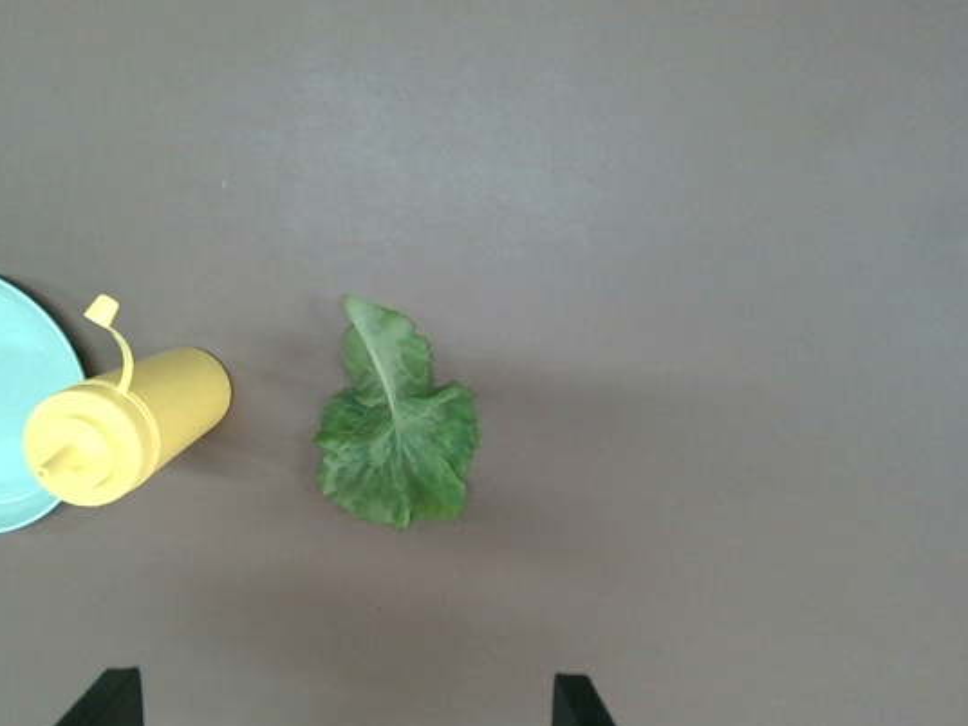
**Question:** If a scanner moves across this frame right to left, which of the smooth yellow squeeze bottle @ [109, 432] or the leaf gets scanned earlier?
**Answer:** The leaf

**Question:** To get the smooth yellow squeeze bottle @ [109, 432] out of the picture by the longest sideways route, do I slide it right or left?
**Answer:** Right

